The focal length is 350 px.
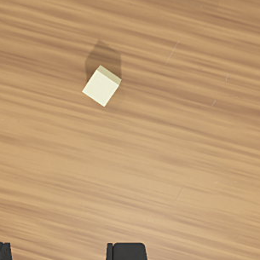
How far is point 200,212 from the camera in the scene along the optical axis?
30.9 centimetres

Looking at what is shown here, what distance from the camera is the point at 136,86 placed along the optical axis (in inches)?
10.78

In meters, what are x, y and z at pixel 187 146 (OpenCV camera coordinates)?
(0.046, 0.013, 0.288)

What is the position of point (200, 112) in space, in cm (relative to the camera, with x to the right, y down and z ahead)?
(5.5, -1.3, 27.8)

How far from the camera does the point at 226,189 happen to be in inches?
11.79

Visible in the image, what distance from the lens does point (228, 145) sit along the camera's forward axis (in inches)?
11.24

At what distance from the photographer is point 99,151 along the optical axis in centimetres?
29.5

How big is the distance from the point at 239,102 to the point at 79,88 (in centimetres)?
12.4

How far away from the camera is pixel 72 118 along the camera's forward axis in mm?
287

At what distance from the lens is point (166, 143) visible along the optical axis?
289 millimetres

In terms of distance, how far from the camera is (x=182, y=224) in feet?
1.032

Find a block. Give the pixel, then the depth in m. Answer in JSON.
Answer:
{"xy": [101, 85], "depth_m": 0.255}
